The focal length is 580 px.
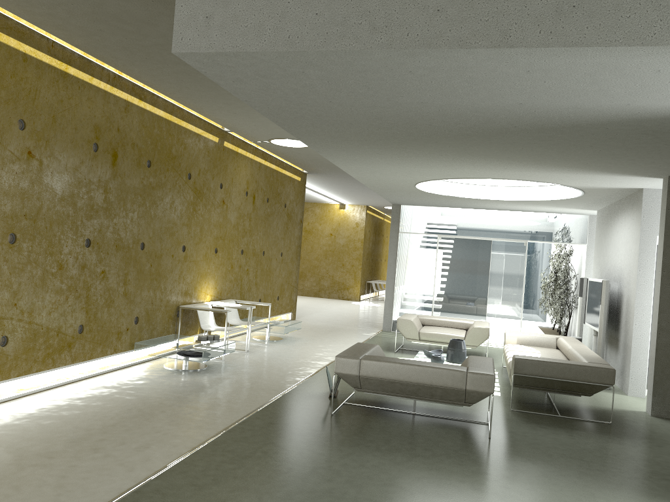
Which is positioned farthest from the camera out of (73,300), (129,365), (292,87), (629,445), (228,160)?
(228,160)

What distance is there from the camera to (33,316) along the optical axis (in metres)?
5.37

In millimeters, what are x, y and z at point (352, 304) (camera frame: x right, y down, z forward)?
(545, 1695, 18225)

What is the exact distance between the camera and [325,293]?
789 inches

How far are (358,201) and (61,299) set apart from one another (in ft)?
44.6

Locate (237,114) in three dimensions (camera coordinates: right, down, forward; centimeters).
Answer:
(-130, -183, 774)

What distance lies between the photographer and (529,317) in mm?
17408

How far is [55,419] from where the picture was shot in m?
4.75

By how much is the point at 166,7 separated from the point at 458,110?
2349 mm

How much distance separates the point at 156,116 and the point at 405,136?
3.30 metres

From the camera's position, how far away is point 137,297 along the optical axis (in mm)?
6988

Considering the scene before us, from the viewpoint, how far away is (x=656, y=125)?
4431 mm

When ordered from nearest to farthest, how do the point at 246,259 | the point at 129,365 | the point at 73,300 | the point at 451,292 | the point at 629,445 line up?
the point at 629,445, the point at 73,300, the point at 129,365, the point at 246,259, the point at 451,292

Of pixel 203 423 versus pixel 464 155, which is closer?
pixel 203 423

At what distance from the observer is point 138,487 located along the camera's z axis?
3574 mm

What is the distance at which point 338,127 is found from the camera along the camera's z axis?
5357 mm

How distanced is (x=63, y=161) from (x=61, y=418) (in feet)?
7.95

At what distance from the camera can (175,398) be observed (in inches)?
224

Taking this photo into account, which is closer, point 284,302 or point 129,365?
point 129,365

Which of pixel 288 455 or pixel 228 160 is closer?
pixel 288 455

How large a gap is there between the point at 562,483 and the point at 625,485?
0.49 meters

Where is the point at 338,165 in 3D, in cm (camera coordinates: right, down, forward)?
(5, -112, 763)

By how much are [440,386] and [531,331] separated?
9.98 meters
